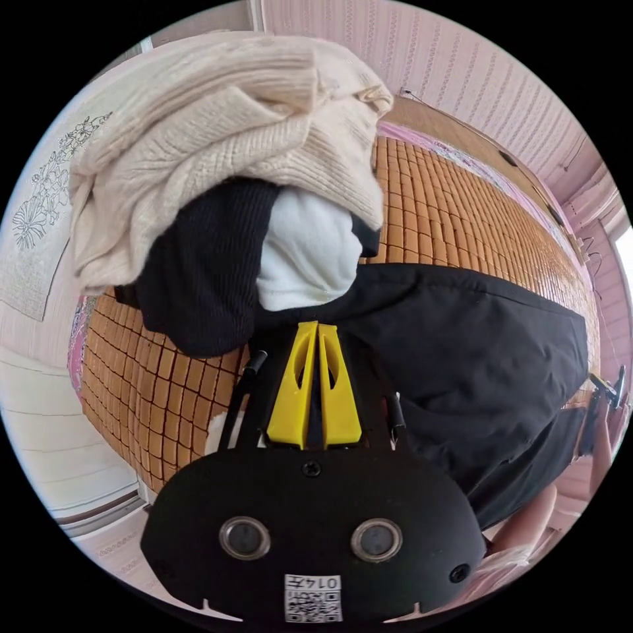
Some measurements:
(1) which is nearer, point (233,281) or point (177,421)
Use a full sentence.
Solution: Of point (233,281) and point (177,421), nearest the camera position is point (233,281).
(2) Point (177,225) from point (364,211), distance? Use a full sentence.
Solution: The segment joining point (177,225) and point (364,211) has a length of 9.0 centimetres.
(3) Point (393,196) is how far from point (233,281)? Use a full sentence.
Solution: Between point (233,281) and point (393,196), the distance is 27.4 centimetres.
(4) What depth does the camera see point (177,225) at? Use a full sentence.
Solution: Point (177,225) lies at roughly 6.0 centimetres from the camera.
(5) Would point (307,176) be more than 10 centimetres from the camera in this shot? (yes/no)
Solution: No
